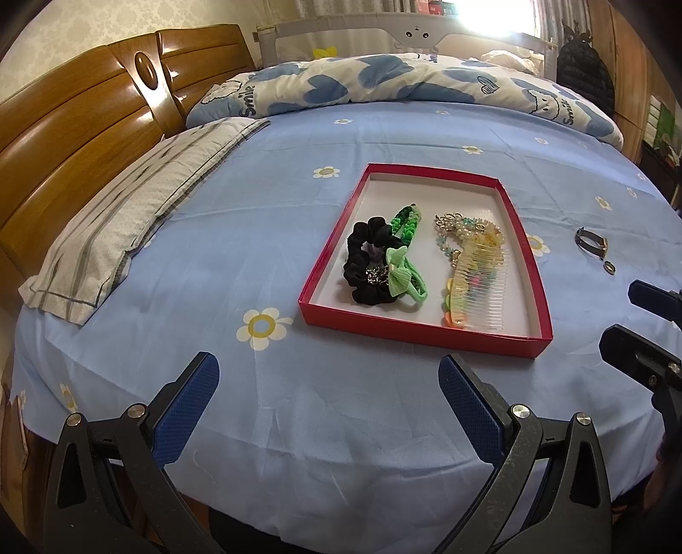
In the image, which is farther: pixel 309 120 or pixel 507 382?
pixel 309 120

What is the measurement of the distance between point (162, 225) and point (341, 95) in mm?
708

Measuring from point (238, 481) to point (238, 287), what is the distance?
0.617 ft

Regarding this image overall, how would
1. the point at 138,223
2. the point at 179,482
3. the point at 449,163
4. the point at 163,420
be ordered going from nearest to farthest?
the point at 163,420 → the point at 179,482 → the point at 138,223 → the point at 449,163

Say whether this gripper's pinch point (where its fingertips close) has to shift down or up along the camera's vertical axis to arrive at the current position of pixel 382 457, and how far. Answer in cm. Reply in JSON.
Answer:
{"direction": "down", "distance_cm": 8.0}

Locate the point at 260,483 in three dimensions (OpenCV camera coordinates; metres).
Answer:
(-0.047, 0.138, 0.136)

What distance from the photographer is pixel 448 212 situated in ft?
1.029

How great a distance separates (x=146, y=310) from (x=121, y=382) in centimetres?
9.4

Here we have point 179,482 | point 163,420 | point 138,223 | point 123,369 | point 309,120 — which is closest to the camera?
point 163,420

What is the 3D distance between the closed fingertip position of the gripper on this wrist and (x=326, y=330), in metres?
0.085

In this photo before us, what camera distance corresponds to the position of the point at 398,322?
18.3 cm

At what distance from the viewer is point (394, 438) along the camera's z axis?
0.149 meters

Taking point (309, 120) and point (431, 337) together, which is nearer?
point (431, 337)

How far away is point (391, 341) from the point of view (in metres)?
0.200

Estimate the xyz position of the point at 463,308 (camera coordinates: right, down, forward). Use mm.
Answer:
(116, 24, 206)

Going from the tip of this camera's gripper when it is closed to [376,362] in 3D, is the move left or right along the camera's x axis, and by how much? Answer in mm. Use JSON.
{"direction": "right", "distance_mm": 36}

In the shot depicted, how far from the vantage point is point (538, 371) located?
15.6cm

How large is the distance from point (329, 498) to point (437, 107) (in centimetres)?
95.9

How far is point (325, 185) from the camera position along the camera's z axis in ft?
1.286

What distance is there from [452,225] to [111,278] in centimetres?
46.9

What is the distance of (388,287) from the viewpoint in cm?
22.6

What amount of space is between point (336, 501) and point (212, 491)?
90mm

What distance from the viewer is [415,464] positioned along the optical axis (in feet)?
0.438

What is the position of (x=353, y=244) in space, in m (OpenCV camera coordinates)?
(0.024, -0.037, 0.265)

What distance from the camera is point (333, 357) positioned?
198mm

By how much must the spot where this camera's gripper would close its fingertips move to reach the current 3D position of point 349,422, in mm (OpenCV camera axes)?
(14, 62, 31)

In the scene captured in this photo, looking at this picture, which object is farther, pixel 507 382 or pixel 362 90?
pixel 362 90
